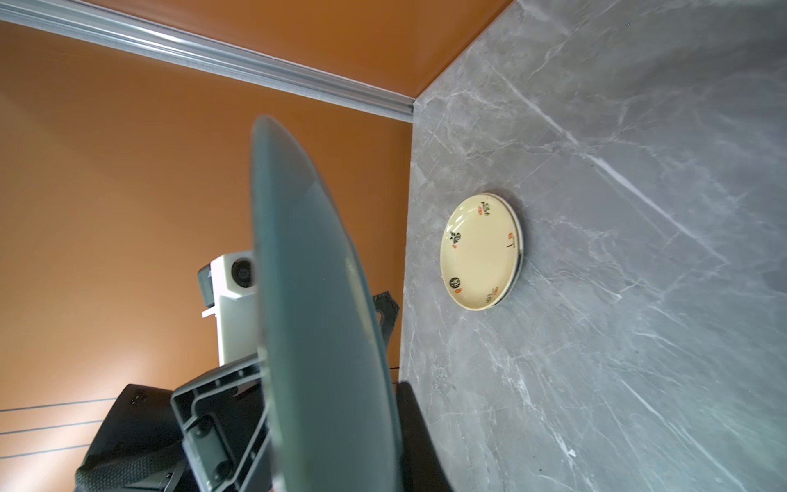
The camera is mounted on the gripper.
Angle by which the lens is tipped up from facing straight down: 67°
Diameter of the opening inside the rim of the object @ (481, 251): 6 in
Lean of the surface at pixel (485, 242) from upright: 87°
